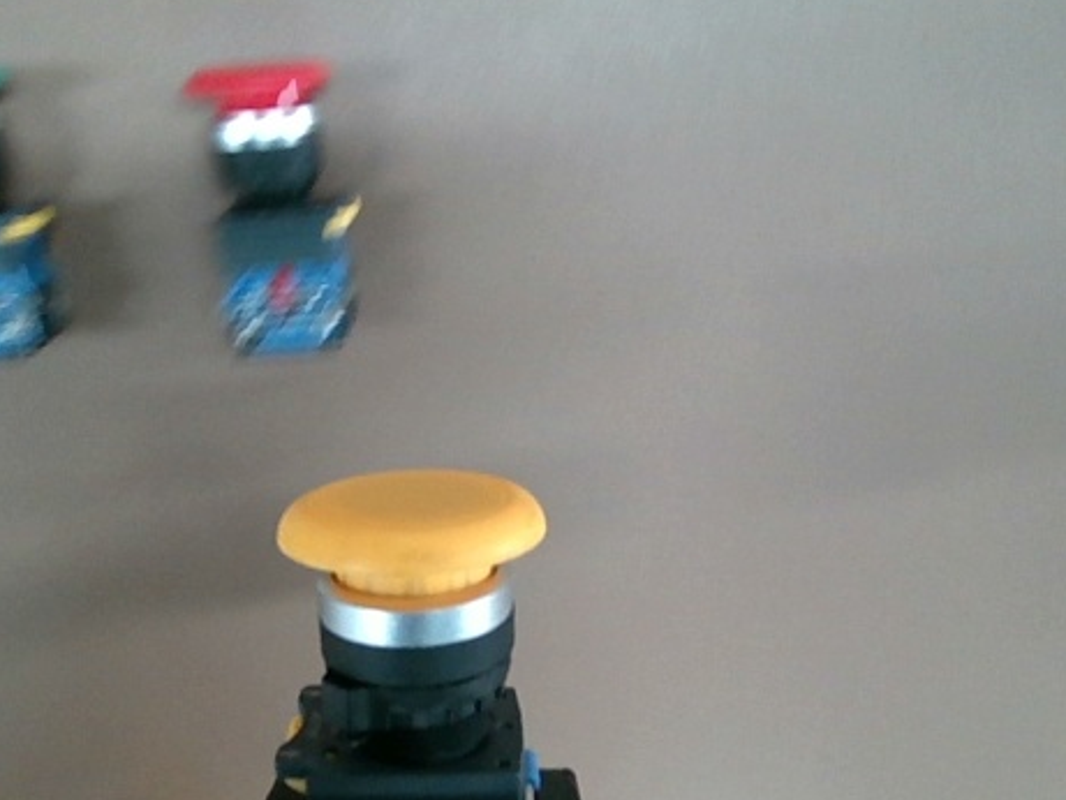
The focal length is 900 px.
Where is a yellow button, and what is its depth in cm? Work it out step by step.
Position in the image: (398, 532)
Edge pixels: (278, 534), (544, 534)
Size in the image = 544 − 278 = 266 px
Physical size ≈ 3.8 cm
Distance = focal length × physical size ÷ size in the image = 900 × 3.8 ÷ 266 = 12.9 cm
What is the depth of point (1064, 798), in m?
0.40
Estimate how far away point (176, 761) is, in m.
0.36
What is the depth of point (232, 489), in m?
0.31
